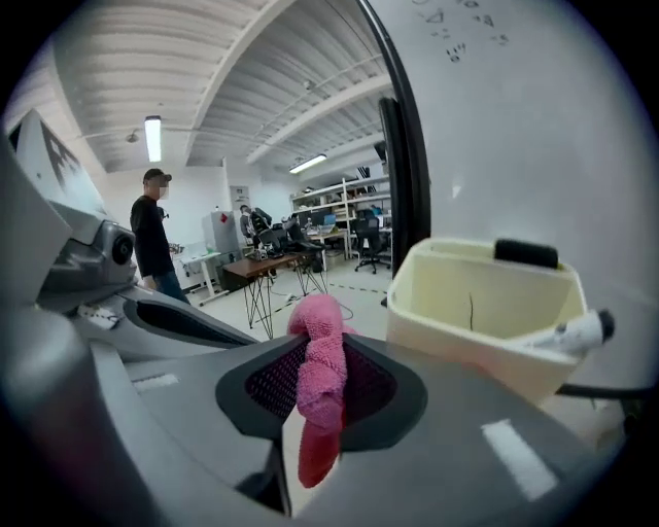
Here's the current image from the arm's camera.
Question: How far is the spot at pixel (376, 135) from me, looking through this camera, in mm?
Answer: I'd say 2463 mm.

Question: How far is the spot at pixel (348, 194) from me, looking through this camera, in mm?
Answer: I'd say 2962 mm.

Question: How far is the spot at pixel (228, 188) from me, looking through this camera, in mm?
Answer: I'd say 2511 mm.

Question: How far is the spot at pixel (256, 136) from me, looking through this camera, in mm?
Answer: I'd say 2123 mm.

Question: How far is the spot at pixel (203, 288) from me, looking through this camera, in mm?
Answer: I'd say 2443 mm.

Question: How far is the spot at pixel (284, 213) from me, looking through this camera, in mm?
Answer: I'd say 3479 mm.

